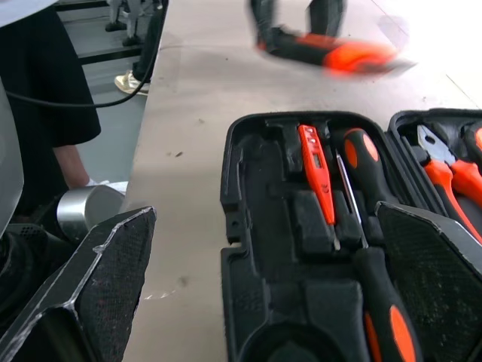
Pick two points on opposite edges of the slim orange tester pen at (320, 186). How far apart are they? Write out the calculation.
Real size ~ 1.5 cm
Edge pixels: (312, 189), (331, 184)
Size in the image = sqrt((331 - 312)**2 + (189 - 184)**2) = 20 px
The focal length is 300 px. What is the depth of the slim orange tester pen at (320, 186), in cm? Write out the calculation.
Depth = focal length * real size / size in the image = 300 * 1.5 / 20 = 22.5 cm
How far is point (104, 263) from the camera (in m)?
0.066
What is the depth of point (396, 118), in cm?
26.8
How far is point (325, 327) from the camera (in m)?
0.162
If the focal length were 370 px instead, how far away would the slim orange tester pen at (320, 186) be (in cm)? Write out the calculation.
Depth = focal length * real size / size in the image = 370 * 1.5 / 20 = 27.8 cm
